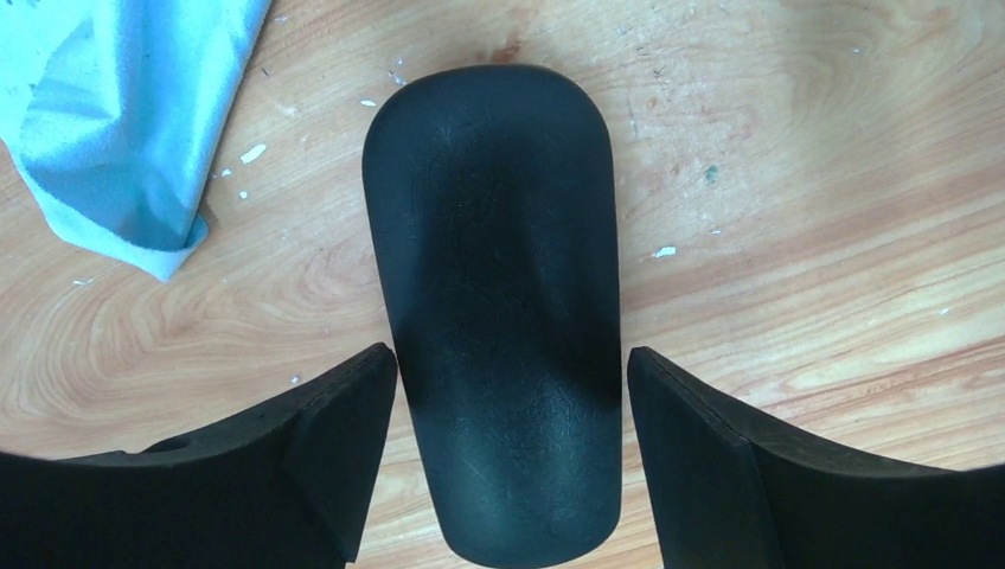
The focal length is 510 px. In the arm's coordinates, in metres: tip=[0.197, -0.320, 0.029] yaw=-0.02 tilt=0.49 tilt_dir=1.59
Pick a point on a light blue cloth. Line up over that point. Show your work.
Light blue cloth: pixel (123, 68)
Where the gripper would land: (509, 353)
Offset right in the picture ≈ -0.096 m
Offset up in the picture ≈ 0.076 m
Picture right, in the arm's axes = (cos(yaw), sin(yaw)) = (cos(-0.02), sin(-0.02)) = (1.000, -0.020)
Picture up, in the arm's axes = (-sin(yaw), cos(yaw)) = (0.020, 1.000)
Move = offset right * picture right + offset up * picture up = -0.096 * (1.000, -0.020) + 0.076 * (0.020, 1.000) = (-0.094, 0.078) m
New position = tip + move = (0.197, -0.320) + (-0.094, 0.078) = (0.103, -0.242) m
Length of the move = sqrt((-0.094)^2 + 0.078^2) = 0.122 m
Lined up already (within 0.02 m)? 0.122 >= 0.02, so no
